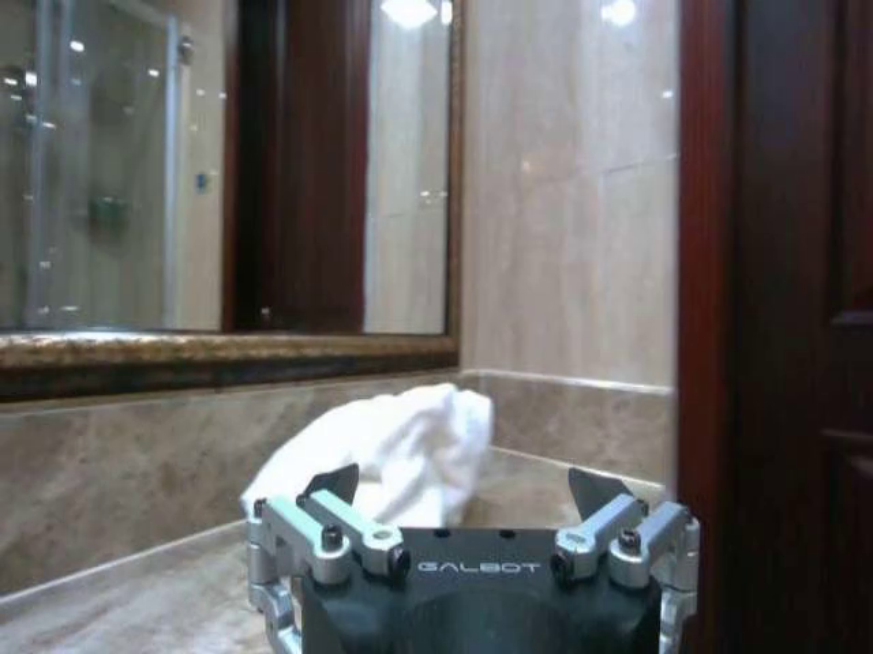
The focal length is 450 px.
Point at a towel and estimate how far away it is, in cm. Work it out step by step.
Position in the image: (416, 442)
Opposite edges: (282, 445), (482, 459)
Span in pixels = sqrt((482 - 282)**2 + (459 - 445)**2) = 200 px
Real span ~ 22.9 cm
Distance from the camera = focal length * real span / span in pixels = 450 * 22.9 / 200 = 51.5 cm
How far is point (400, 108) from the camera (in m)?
1.093
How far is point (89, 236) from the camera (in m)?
1.261
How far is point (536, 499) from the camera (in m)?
0.644
